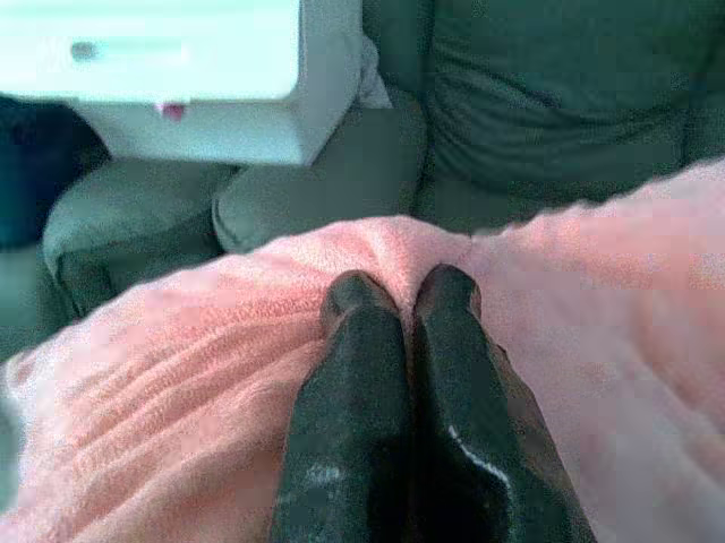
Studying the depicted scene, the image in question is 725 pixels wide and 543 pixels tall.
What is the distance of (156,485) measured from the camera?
0.07m

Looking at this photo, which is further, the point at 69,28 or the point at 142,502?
the point at 69,28

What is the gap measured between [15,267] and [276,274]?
0.70 metres

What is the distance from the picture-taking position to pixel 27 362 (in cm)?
13.3

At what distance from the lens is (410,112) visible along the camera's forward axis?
2.963ft

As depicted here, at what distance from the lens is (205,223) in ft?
1.91

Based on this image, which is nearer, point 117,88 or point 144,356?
point 144,356

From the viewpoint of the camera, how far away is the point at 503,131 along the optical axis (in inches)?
34.53

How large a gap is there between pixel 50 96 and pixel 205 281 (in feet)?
1.74

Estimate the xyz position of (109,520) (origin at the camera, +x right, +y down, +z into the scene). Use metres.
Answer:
(-0.040, 0.038, 0.070)

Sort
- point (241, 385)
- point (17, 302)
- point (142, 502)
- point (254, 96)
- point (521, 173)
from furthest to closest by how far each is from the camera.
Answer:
point (521, 173) → point (17, 302) → point (254, 96) → point (241, 385) → point (142, 502)

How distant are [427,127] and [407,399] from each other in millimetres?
945

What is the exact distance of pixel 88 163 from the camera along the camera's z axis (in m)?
0.71

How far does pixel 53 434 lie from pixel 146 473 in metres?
0.03

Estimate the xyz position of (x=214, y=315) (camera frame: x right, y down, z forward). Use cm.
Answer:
(-3.8, 1.1, 11.5)

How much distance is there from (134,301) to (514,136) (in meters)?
0.86

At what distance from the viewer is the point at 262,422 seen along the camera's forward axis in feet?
0.27

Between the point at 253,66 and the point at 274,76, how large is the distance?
2.5 centimetres

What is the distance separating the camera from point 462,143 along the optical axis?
2.967 feet

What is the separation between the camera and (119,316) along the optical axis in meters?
0.13

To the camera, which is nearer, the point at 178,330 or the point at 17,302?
the point at 178,330

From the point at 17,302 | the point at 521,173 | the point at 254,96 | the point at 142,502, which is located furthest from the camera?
the point at 521,173

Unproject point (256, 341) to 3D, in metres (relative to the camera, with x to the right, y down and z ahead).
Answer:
(-0.026, 0.016, 0.106)
